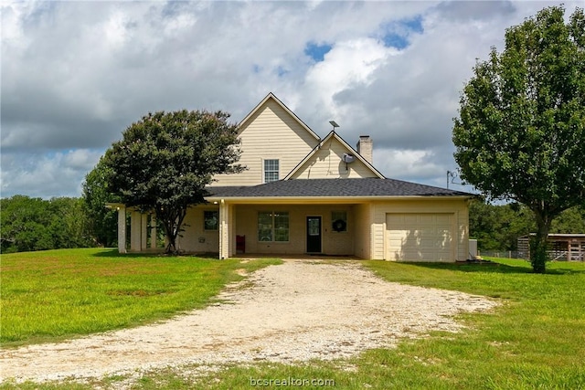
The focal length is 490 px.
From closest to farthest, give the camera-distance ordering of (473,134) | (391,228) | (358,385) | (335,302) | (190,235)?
(358,385), (335,302), (473,134), (391,228), (190,235)

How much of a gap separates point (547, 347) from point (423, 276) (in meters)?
8.56

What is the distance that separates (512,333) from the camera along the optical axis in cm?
703

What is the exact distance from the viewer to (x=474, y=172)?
1636 cm

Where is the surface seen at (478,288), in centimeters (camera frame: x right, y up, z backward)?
(467, -234, -1238)

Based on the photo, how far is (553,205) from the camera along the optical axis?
17016mm

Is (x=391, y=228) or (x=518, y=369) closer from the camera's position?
(x=518, y=369)

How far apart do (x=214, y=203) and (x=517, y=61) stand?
1319 cm

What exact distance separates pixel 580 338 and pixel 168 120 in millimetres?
17369

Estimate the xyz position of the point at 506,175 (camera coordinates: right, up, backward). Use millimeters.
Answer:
(7142, 640, -16438)

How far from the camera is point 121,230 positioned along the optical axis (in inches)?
912

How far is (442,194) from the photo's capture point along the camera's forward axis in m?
19.1

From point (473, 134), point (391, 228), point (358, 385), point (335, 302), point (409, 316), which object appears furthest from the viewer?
point (391, 228)

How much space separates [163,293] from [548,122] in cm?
1262

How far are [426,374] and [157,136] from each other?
56.3 ft

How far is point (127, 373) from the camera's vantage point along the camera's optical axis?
5.13 m

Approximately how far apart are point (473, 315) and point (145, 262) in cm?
1340

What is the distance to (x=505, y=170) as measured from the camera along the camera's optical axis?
1602 cm

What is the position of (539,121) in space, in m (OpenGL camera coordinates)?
(7.91, 2.37, -15.79)

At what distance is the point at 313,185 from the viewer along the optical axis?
21250 millimetres

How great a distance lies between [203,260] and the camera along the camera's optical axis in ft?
63.5

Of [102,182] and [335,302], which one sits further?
[102,182]

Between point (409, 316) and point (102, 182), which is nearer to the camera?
point (409, 316)
